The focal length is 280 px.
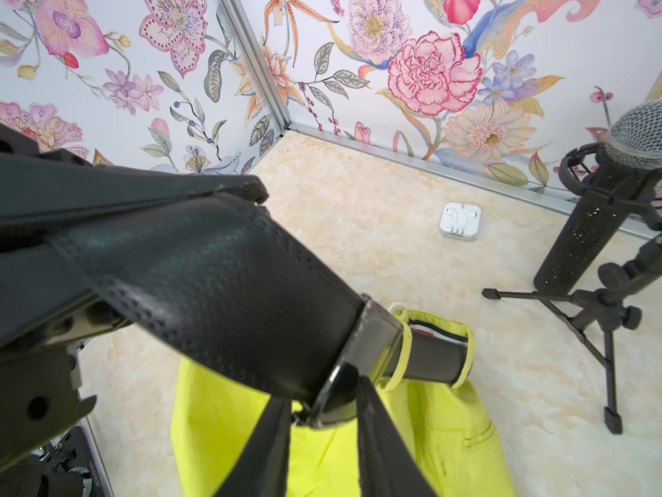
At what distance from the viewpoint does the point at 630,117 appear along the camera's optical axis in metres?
0.228

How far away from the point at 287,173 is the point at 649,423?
662mm

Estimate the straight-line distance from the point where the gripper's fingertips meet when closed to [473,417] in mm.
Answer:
265

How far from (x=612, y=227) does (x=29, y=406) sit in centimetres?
41.7

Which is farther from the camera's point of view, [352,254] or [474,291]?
[352,254]

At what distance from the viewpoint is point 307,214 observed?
583 mm

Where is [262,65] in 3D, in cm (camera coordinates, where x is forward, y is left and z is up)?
(67.9, 17.3, 43.0)

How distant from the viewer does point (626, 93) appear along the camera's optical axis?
0.320m

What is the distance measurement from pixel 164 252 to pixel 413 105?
536 mm

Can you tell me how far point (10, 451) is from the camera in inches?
2.63

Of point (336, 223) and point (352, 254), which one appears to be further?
point (336, 223)

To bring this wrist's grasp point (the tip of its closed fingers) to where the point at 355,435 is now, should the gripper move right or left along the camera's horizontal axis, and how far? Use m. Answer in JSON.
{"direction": "right", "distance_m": 0.031}

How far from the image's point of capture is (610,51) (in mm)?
302

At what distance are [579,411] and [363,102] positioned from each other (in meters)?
0.553

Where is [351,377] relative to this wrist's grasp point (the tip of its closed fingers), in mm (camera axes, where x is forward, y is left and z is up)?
(-13, -8, 11)

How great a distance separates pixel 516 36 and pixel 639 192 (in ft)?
0.732

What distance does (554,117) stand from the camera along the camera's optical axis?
38.0 cm

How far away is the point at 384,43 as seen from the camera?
0.445m

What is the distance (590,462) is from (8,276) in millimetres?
462

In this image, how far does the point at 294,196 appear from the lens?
621mm

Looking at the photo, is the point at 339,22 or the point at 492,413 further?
the point at 339,22

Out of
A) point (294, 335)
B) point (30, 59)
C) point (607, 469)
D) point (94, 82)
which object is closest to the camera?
point (294, 335)

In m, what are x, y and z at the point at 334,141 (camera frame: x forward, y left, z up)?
(0.675, -0.008, 0.248)

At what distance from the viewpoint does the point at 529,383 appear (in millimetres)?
347

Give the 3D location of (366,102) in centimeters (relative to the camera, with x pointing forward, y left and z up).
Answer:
(56.2, -7.2, 28.0)

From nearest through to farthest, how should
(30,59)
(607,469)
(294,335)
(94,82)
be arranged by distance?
1. (294,335)
2. (607,469)
3. (30,59)
4. (94,82)

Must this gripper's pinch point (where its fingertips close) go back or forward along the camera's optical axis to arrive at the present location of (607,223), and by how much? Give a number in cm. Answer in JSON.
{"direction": "forward", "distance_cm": 18.0}
